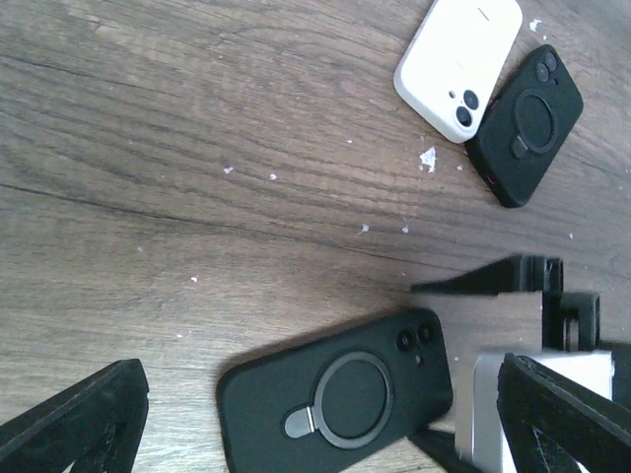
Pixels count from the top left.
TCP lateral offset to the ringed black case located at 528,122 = 6.8 inches to the right
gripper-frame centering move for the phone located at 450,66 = 3.7 inches to the right, 2.7 inches up
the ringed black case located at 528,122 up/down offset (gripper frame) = 1.0 inches up
